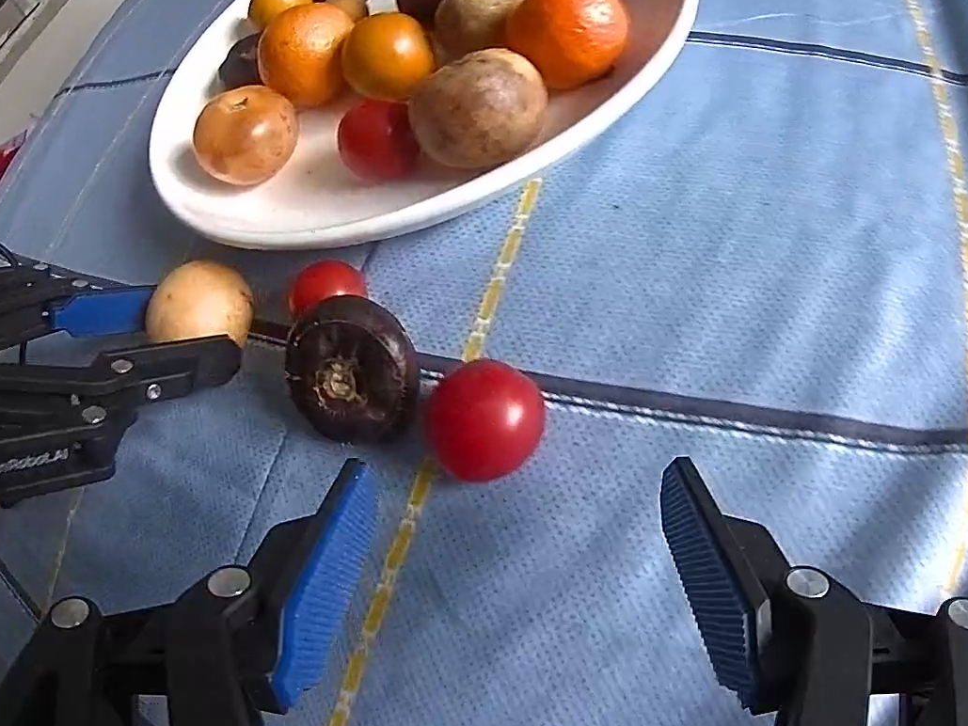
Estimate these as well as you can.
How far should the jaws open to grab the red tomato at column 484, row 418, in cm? 3.2 centimeters
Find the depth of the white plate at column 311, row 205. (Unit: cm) 20.9 centimeters
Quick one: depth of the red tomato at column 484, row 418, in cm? 14.1 centimeters
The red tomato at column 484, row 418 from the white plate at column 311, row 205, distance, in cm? 12.0 centimeters
